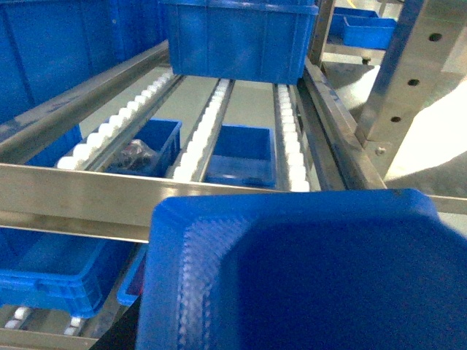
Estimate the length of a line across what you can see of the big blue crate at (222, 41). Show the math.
Real size ≈ 32.1 cm
Endpoints: (169, 41), (308, 41)
Size in pixels = 308 − 169 = 139 px
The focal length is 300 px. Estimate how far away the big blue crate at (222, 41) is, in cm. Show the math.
Depth = focal length × real size / size in pixels = 300 × 32.1 / 139 = 69.3 cm
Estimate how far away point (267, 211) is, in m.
0.067
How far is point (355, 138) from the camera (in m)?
0.436
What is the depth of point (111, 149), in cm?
44.9
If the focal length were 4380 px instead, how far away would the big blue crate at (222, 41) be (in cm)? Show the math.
Depth = focal length × real size / size in pixels = 4380 × 32.1 / 139 = 1011.5 cm
